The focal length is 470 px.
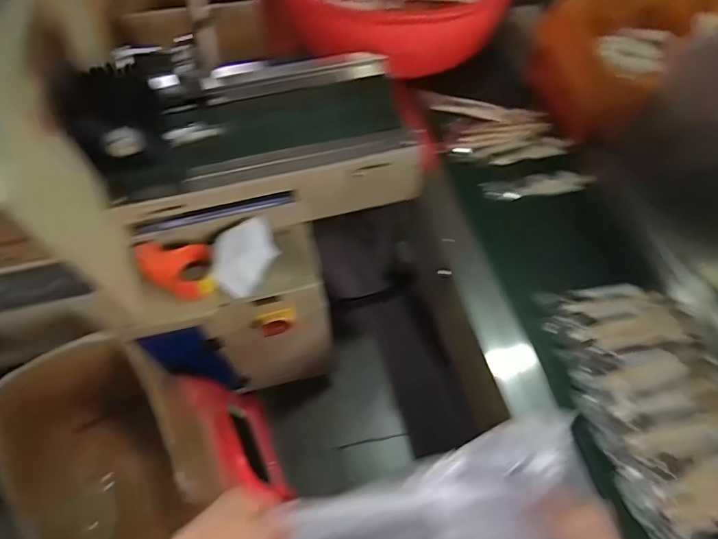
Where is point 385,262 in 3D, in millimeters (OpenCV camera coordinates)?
(82, -22, 1470)

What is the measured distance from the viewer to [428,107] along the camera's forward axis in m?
1.044

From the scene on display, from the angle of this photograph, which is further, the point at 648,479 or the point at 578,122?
the point at 578,122

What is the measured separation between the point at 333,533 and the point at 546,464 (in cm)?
27.1

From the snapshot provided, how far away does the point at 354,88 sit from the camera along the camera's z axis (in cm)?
111.6

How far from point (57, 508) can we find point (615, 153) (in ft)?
4.287

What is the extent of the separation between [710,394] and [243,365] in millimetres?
958

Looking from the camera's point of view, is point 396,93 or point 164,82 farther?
point 396,93

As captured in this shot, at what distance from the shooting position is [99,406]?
93.5 centimetres

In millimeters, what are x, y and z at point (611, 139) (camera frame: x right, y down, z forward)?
(573, -295, 1075)

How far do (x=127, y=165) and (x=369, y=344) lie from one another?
888 millimetres

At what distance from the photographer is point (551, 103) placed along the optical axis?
1.165 meters

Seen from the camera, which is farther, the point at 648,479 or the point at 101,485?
the point at 101,485

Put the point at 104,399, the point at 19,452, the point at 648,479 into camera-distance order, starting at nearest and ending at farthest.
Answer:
1. the point at 648,479
2. the point at 19,452
3. the point at 104,399

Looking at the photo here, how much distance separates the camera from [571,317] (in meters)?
0.840

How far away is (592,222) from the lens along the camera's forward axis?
0.976 meters

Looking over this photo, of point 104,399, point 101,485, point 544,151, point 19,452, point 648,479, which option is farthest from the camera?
point 544,151

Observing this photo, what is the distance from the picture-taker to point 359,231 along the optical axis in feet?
4.748

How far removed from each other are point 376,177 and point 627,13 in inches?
33.45

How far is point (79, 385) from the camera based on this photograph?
0.912 metres

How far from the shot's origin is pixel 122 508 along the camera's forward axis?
857 millimetres

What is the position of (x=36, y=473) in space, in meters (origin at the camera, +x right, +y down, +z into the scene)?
(-0.539, 0.341, 0.791)

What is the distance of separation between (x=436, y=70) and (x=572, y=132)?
372mm
